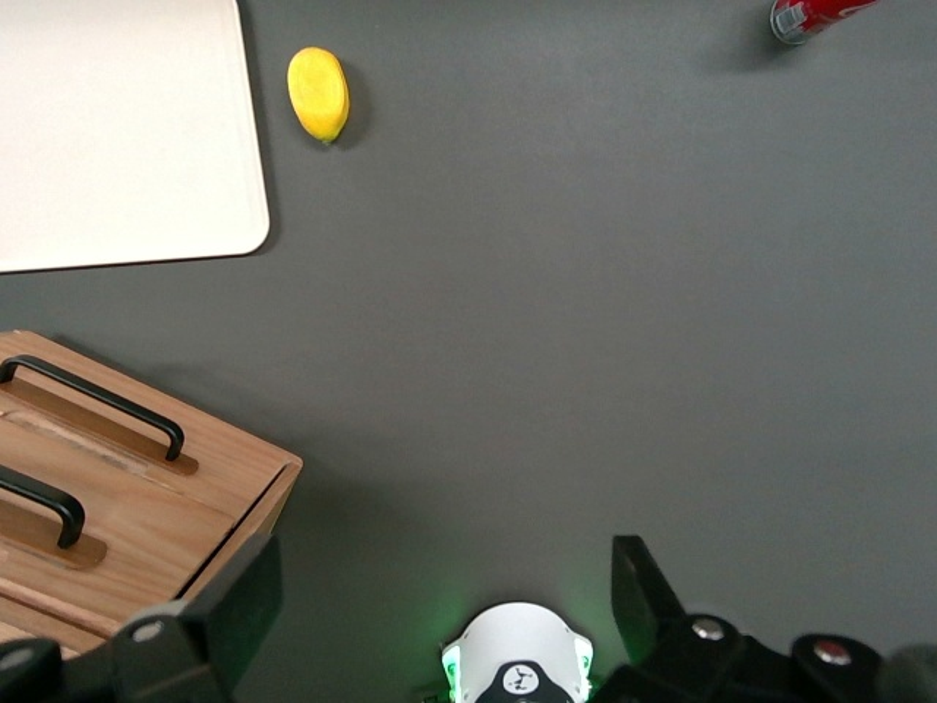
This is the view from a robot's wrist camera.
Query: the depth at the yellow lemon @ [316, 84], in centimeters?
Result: Maybe 53.1 centimeters.
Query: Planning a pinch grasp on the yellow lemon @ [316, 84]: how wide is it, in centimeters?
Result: 5.3 centimeters wide.
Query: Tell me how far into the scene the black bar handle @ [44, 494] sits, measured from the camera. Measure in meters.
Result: Somewhere near 0.374 meters.
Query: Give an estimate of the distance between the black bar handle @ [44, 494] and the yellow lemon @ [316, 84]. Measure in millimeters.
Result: Around 407 millimeters.
